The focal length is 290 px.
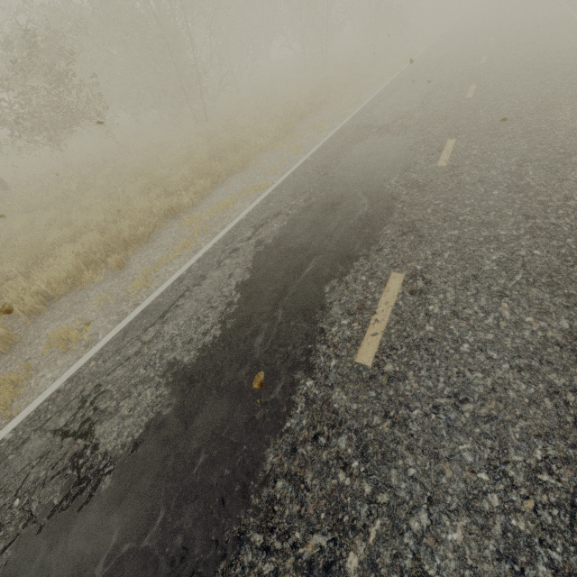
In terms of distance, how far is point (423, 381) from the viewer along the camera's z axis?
2.78 meters

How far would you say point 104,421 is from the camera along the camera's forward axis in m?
3.23

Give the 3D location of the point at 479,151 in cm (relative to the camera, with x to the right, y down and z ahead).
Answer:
(400, -286, 605)

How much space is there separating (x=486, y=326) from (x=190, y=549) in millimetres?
3379

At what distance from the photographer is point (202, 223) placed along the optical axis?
689 centimetres

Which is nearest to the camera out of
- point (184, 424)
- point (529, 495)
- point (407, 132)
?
point (529, 495)

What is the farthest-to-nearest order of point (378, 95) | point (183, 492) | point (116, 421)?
point (378, 95) → point (116, 421) → point (183, 492)

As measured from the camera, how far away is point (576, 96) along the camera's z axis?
24.1 ft

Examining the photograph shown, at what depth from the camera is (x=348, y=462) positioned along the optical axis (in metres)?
2.40

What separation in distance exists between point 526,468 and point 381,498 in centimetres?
110

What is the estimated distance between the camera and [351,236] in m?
4.77

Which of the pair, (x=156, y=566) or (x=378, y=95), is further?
(x=378, y=95)

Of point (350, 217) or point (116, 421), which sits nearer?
point (116, 421)

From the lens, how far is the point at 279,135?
1019cm

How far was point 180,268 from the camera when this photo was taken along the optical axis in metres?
5.37

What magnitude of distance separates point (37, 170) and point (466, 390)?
19.4 meters

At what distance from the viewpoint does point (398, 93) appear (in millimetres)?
11141

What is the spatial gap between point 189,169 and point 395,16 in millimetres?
24607

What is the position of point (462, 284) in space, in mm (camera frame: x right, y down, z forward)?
(2148, -50, 3553)

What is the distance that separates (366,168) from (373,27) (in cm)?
2457

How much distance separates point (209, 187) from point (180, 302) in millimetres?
4780

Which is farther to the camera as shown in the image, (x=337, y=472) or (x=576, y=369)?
(x=576, y=369)

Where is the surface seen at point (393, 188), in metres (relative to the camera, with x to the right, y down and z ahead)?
(2.05, -1.95, 5.64)
